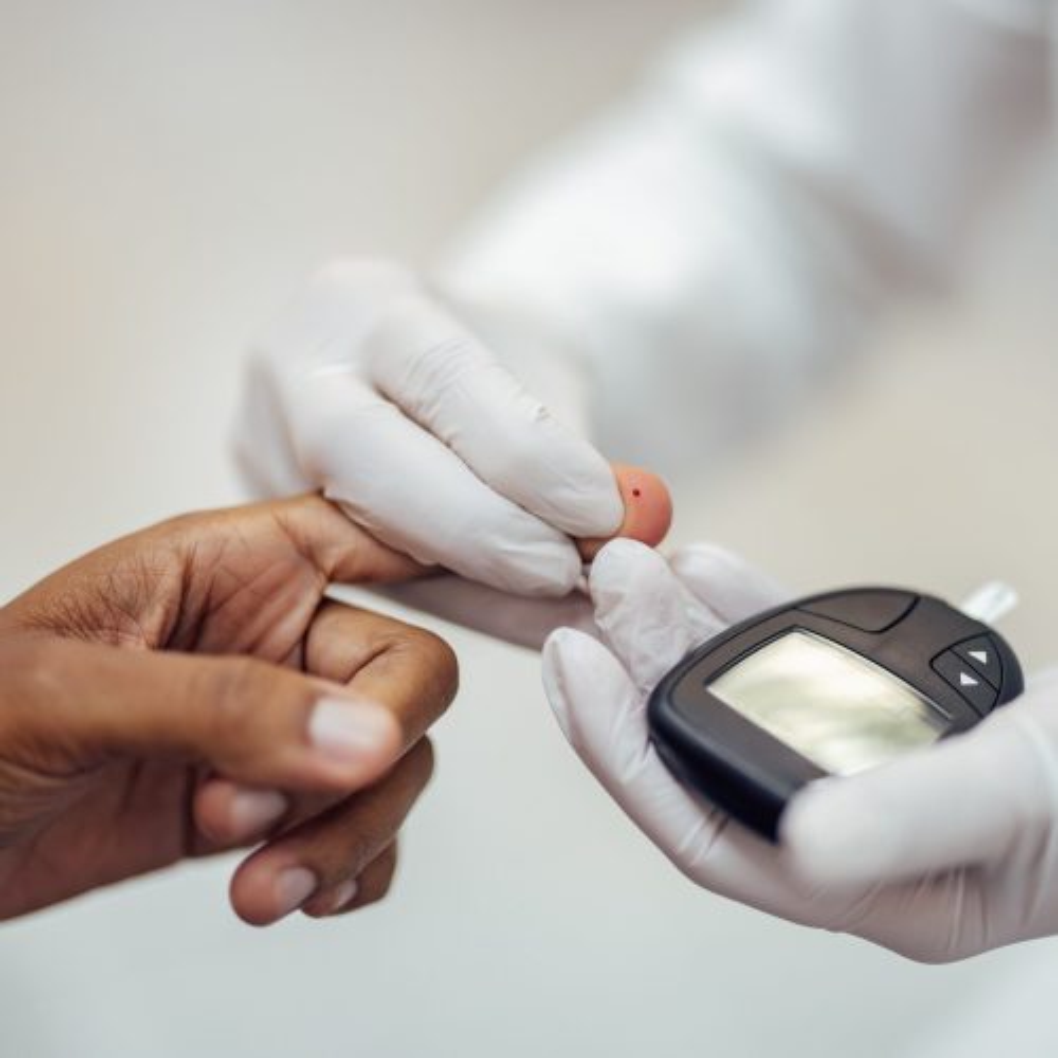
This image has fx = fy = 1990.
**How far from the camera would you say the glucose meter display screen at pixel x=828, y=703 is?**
38.6 cm

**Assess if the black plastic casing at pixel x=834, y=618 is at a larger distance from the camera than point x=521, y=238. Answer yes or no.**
no

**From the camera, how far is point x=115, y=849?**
42.5 cm

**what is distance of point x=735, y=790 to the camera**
36.8 cm

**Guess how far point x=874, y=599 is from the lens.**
41.6 cm

